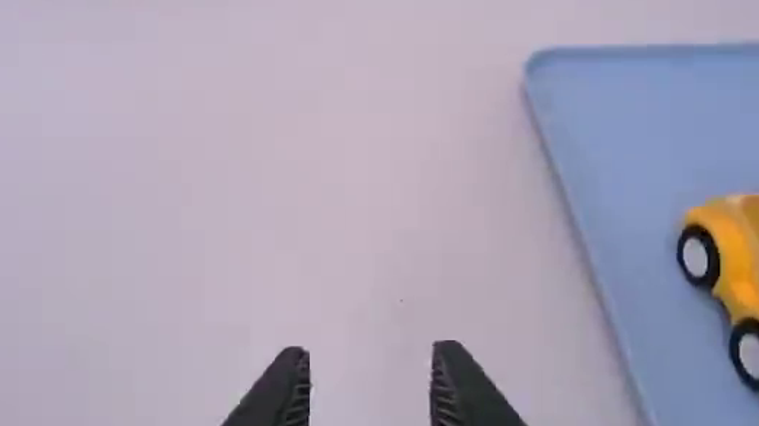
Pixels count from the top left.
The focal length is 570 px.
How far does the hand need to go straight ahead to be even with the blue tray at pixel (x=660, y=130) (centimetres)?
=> ~24.5 cm.
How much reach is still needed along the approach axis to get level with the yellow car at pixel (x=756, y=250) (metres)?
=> ~0.122 m.
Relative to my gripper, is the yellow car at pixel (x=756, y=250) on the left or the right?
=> Right.
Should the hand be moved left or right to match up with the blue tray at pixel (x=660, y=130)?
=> Right.
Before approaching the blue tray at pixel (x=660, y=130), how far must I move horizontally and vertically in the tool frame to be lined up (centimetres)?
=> Right by 17.2 cm and down by 5.6 cm.
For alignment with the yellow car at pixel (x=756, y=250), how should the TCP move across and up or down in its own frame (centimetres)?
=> Right by 15.6 cm and down by 5.8 cm.
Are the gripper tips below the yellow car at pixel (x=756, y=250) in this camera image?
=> Yes.
